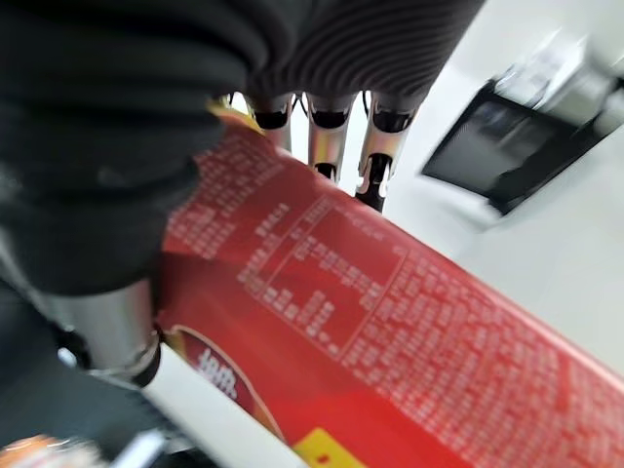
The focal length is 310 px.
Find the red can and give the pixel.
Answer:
(391, 322)

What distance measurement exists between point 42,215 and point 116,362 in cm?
4.3

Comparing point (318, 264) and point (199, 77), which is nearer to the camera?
point (199, 77)

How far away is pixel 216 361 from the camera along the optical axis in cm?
8.1

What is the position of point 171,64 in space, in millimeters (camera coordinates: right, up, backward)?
(-18, 27, -45)

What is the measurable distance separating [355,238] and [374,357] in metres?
0.032

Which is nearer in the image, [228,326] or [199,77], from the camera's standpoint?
[199,77]

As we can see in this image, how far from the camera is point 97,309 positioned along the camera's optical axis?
0.221 ft

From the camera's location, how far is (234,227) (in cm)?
8.8

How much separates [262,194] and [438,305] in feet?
0.191

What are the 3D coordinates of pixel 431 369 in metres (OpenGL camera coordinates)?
(0.033, -0.030, -0.077)

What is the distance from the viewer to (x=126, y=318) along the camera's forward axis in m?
0.073

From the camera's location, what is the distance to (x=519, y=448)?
72 mm

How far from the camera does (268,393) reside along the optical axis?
7.7 cm

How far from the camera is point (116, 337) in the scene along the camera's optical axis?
0.074 m

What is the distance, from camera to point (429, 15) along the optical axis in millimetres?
63

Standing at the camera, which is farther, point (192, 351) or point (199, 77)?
point (192, 351)

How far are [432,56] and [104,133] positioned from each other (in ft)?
0.243
